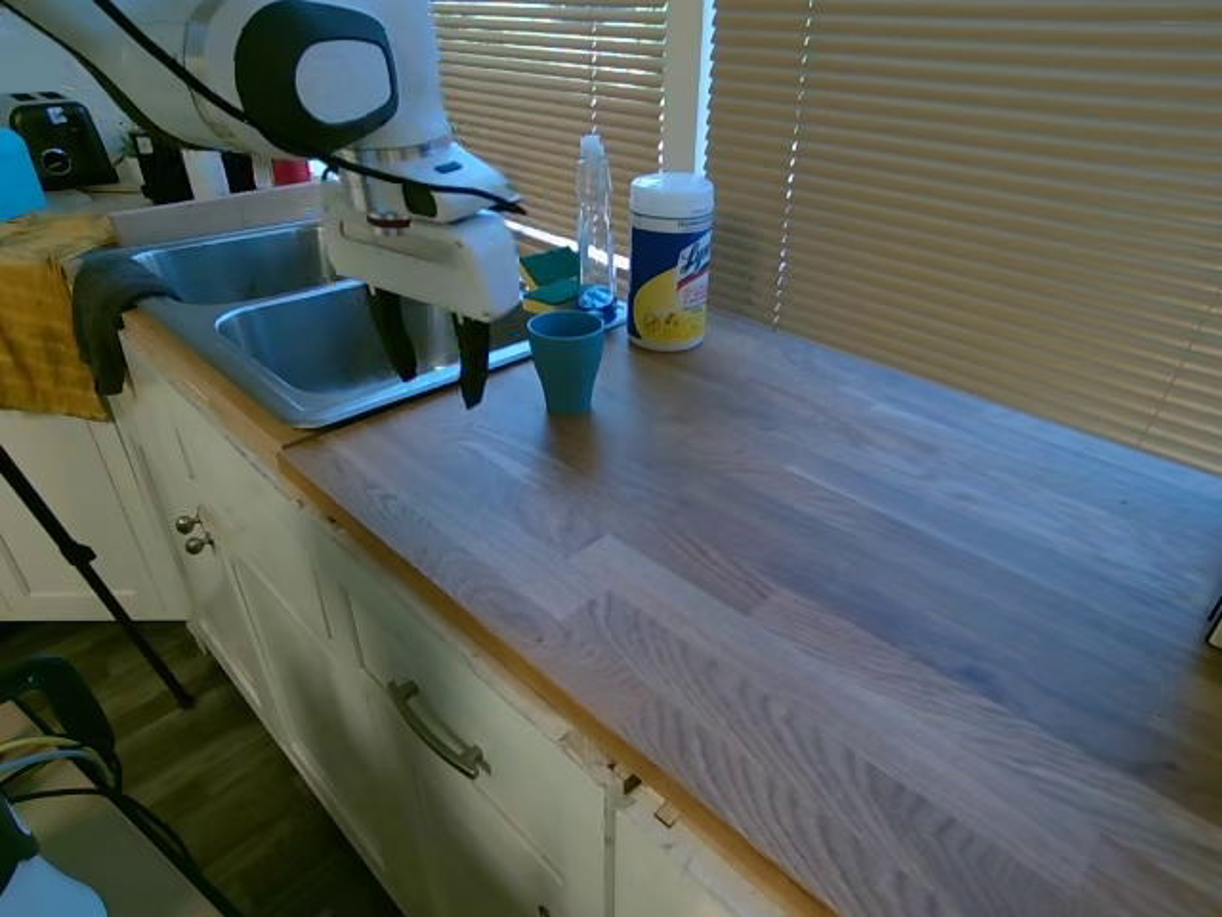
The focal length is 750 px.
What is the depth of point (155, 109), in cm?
47.6
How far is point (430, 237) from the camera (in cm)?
56.4
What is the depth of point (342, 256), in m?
0.65
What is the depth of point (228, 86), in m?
0.43
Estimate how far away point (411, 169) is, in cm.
53.3
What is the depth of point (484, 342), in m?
0.63
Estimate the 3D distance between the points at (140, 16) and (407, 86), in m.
0.16
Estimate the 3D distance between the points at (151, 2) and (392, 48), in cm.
14.5
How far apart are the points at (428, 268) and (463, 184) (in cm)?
7.9
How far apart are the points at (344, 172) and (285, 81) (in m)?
0.12
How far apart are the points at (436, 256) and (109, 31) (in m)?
0.23
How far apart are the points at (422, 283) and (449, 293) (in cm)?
3.0
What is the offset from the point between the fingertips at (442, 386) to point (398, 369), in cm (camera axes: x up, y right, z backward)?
1.7, -4.2, -0.8
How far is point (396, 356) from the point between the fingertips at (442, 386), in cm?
5.0
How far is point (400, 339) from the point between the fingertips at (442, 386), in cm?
5.7
